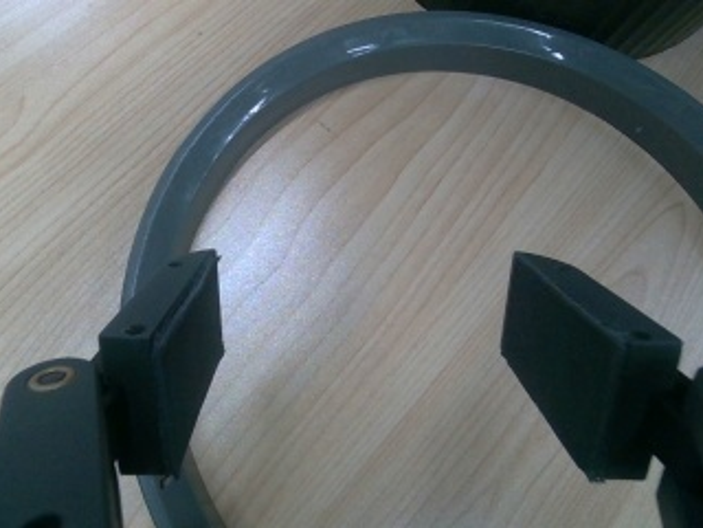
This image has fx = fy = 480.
**Question:** Looking at this photo, what's the depth of the surface at 486,207?
**Answer:** 8 inches

**Question:** Which one is closer up, the surface at 671,496 or the surface at 324,500?
**Answer:** the surface at 671,496

**Question:** Distance of the surface at 192,170 from the lens?
**Answer:** 7 inches

